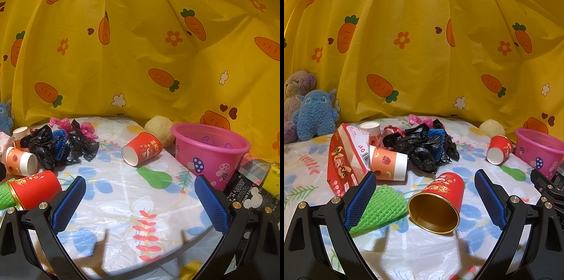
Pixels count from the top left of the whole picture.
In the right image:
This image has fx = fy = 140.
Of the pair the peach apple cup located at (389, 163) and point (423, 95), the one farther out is point (423, 95).
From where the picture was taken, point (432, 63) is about 46.1 cm away.
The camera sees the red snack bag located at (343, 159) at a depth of 20.9 cm.
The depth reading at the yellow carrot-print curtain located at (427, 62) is 46.1 cm.
